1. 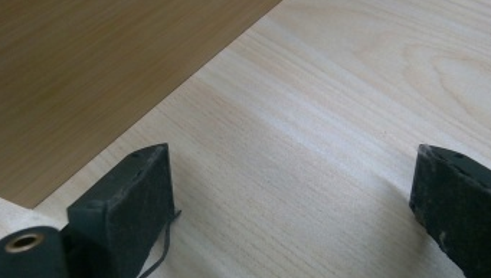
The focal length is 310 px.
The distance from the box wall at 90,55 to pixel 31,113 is 2.2 centimeters.
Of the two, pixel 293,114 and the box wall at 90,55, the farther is pixel 293,114.
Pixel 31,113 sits 8.7 centimeters from the camera.
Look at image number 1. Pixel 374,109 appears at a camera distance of 11.8 centimeters.
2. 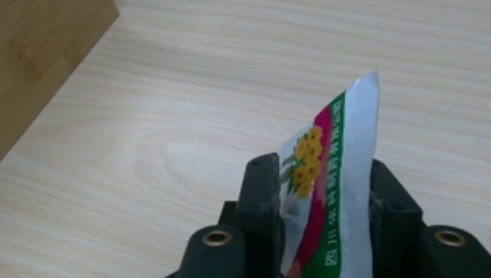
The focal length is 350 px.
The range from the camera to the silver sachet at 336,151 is 8.1 centimeters.
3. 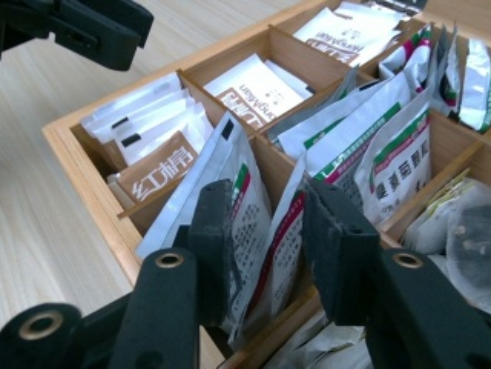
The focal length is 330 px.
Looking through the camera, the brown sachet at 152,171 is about 17.5 centimeters away.
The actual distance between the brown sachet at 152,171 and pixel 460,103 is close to 16.4 centimeters.
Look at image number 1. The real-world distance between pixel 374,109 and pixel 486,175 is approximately 5.6 centimeters.
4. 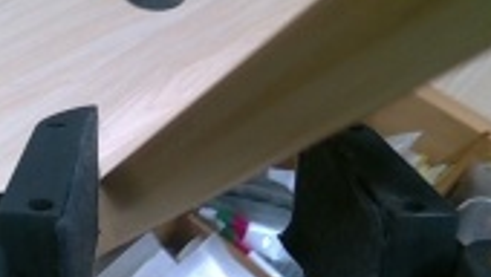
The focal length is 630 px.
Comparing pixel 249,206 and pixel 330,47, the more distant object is pixel 249,206.
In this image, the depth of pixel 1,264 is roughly 6.5 centimeters.
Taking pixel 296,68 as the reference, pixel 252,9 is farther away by 40.9 centimeters.
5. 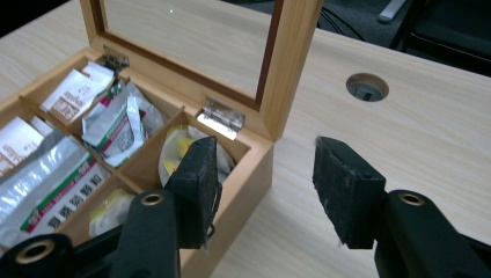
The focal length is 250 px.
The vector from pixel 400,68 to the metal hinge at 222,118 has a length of 26.4 centimeters.
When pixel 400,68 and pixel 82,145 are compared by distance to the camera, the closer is pixel 82,145.
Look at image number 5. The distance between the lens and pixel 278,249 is 21.1 centimeters.
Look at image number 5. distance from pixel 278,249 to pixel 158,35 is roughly 35.6 centimeters
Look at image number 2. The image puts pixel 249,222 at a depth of 7.4 centimeters.
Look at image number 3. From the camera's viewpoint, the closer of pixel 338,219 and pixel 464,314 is pixel 464,314.
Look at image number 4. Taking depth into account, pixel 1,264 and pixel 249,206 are 18.8 centimeters apart.
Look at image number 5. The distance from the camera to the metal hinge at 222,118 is 19.6 centimeters.
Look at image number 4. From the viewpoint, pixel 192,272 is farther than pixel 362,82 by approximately 16.7 centimeters.
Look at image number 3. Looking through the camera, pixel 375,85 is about 15.6 centimeters away.
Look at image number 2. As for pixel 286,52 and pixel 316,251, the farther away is pixel 286,52.
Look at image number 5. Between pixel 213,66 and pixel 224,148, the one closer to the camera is pixel 224,148.
